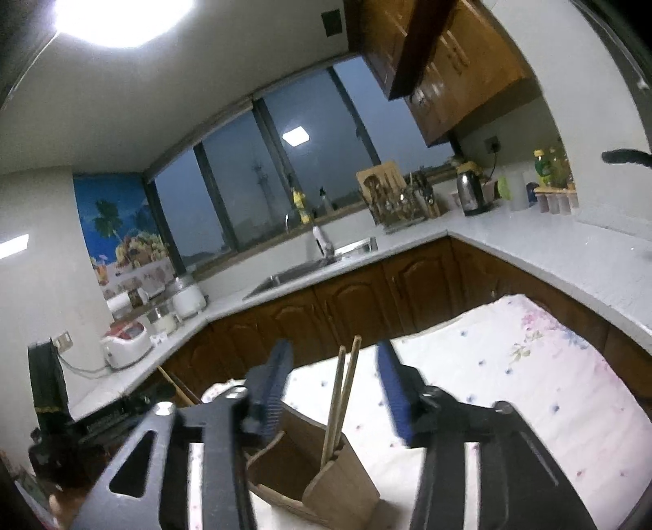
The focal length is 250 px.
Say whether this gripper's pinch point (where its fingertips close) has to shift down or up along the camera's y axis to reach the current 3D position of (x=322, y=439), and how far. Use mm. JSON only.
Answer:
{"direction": "down", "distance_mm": 101}

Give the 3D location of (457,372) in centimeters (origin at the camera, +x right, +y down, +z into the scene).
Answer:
(20.2, 15.0, 34.8)

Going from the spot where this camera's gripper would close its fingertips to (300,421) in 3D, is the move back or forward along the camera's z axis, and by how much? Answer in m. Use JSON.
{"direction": "forward", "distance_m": 0.062}

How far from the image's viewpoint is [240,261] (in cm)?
186.3

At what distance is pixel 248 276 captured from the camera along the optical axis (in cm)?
188.3

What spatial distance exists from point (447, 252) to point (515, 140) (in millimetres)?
732

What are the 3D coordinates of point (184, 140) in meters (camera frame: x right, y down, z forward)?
(-1.327, -1.263, 1.729)

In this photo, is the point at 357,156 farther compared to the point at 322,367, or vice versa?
the point at 357,156

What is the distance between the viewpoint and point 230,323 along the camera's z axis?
1380 millimetres

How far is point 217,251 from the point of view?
2.058 metres

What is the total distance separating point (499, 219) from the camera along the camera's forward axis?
2.775 feet

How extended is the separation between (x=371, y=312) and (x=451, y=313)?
1.440ft

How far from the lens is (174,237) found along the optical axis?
2069mm

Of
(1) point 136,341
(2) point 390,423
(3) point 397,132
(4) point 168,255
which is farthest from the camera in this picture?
(4) point 168,255

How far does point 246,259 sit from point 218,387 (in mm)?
1385

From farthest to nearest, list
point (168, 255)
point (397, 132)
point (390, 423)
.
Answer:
1. point (168, 255)
2. point (397, 132)
3. point (390, 423)

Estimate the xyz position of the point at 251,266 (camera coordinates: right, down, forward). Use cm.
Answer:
(-60.8, -9.8, 185.9)

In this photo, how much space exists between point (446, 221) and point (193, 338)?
1.555 m

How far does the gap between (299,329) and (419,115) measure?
1.577m

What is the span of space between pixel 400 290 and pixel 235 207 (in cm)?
150.5

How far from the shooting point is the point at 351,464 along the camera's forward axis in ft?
0.564

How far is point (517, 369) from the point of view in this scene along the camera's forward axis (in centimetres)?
28.3

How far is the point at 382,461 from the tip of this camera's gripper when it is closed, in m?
0.246

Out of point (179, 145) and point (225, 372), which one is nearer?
point (225, 372)

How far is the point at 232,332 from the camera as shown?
1.393m

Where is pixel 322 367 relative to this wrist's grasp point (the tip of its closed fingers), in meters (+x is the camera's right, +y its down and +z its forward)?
(-0.018, 0.151, 0.383)

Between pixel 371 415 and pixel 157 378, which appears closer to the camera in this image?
pixel 371 415
